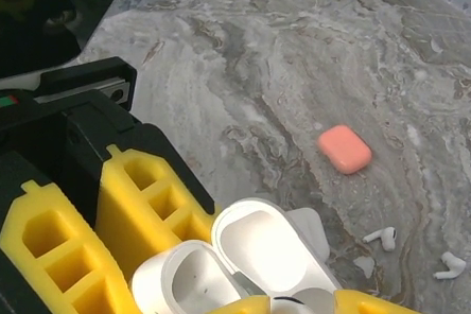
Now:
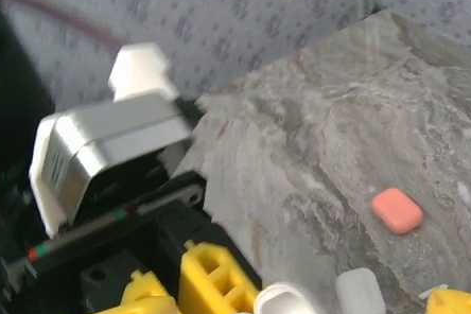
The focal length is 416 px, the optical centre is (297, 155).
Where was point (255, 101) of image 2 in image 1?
[191, 21]
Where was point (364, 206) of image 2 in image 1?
[309, 143]
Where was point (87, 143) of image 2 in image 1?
out of view
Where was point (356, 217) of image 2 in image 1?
[301, 155]
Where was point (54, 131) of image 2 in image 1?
out of view
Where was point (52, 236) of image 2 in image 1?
out of view
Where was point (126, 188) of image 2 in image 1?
moved
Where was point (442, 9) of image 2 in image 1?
out of view
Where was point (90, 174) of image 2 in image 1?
out of view
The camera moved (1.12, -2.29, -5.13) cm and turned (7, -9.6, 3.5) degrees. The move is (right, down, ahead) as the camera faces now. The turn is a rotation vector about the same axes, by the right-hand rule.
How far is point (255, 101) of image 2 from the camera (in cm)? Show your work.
Match in image 1: (191, 21)
Lens distortion: small
Corrected for the turn = (191, 21) rotated by (-7, 9.6, -3.5) degrees = (259, 82)
Parallax in y = 82 − 101 = -19 px
Pixels from centre = 82 − 155 = -73 px
Depth = (focal length × move down − pixels from centre × move ahead) ÷ parallax = (416 × (-2.29) − (-73) × (-5.13)) ÷ (-19) = (-952.64 − 374.49) ÷ (-19) = -1327.13 ÷ (-19) = 69.8 cm
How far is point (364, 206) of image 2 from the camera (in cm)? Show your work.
Match in image 1: (309, 143)
Lens distortion: small
Corrected for the turn = (309, 143) rotated by (-7, 9.6, -3.5) degrees = (381, 191)
Parallax in x = 381 − 364 = 17 px
Pixels from centre = 381 − 297 = 84 px
Depth = (focal length × move right − pixels from centre × move ahead) ÷ parallax = (416 × 1.12 − 84 × (-5.13)) ÷ 17 = (465.92 − (-430.92)) ÷ 17 = 896.84 ÷ 17 = 52.8 cm
